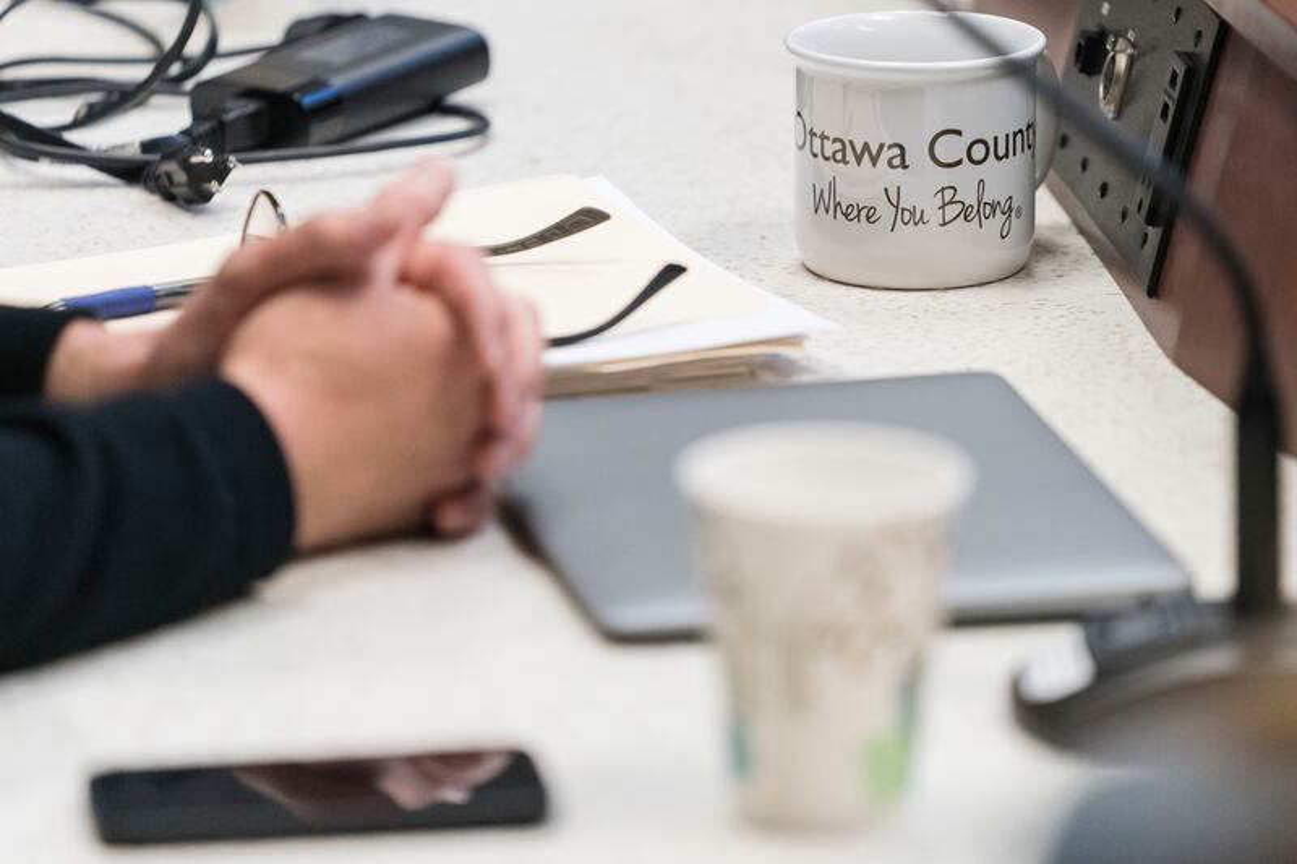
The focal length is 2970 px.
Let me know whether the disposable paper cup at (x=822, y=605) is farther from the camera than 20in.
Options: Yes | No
Yes

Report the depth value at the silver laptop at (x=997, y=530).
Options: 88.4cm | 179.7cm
88.4cm

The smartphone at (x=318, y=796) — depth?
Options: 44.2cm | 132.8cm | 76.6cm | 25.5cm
76.6cm

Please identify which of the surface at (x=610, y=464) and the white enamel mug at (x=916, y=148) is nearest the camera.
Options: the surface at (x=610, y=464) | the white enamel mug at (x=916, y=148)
the surface at (x=610, y=464)

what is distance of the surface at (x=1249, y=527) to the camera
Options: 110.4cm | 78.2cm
78.2cm

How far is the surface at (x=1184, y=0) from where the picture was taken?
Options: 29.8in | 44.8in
44.8in

